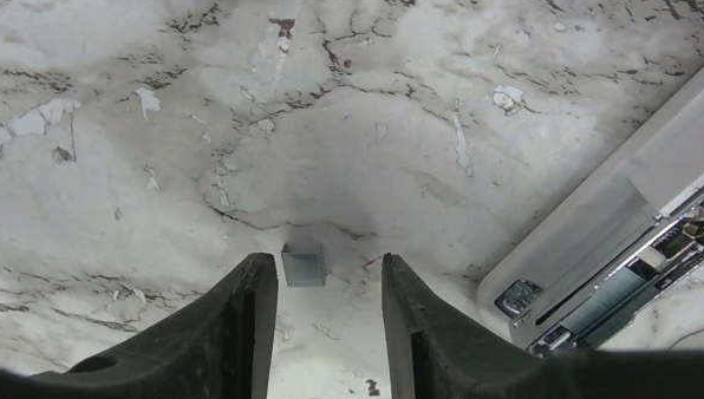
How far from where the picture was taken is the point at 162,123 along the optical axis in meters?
0.151

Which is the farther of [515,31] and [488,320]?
[488,320]

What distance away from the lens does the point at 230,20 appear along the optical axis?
13.4 cm

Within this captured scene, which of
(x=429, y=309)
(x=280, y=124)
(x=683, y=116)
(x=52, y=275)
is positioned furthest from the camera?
(x=52, y=275)

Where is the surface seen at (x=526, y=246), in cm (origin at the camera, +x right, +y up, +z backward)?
(5.3, -1.4, -15.5)

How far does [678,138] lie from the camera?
12.3cm

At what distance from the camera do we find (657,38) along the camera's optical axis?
12.6 centimetres

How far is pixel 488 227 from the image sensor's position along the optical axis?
0.157m

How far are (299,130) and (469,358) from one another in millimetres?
91

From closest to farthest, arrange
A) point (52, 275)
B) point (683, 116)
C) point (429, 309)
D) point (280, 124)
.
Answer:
1. point (429, 309)
2. point (683, 116)
3. point (280, 124)
4. point (52, 275)

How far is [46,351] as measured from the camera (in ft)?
0.681

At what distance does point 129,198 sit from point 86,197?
0.049 ft

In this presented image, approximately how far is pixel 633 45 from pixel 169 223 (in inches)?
5.69

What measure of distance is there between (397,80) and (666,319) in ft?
0.391

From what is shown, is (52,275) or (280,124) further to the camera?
(52,275)

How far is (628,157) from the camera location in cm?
13.3

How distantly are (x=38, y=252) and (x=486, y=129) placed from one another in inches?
6.27

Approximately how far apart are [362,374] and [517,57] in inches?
5.01

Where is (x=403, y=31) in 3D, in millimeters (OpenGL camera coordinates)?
(13, 43, -131)

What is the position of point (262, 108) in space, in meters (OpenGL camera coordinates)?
(-0.025, 0.026, -0.145)

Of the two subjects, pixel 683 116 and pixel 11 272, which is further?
pixel 11 272

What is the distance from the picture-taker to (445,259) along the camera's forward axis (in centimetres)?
16.5

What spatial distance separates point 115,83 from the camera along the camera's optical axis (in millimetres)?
146
